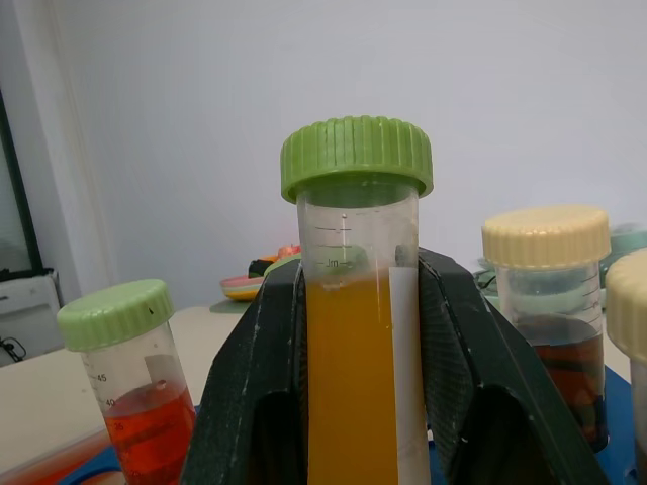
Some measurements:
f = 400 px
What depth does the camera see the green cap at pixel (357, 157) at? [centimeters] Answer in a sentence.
From the lens, the green cap at pixel (357, 157) is about 7.2 centimeters away.
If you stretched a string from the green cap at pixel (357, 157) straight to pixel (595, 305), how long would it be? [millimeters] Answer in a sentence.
The 3D distance between the green cap at pixel (357, 157) and pixel (595, 305) comes to 107 millimeters.
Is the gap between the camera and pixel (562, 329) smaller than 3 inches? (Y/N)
N
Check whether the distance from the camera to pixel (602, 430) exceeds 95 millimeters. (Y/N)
Y
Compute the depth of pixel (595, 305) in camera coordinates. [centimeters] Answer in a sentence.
Looking through the camera, pixel (595, 305) is about 12.9 centimeters away.
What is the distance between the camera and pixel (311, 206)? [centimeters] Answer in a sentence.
In this image, the depth of pixel (311, 206) is roughly 8.1 centimeters.
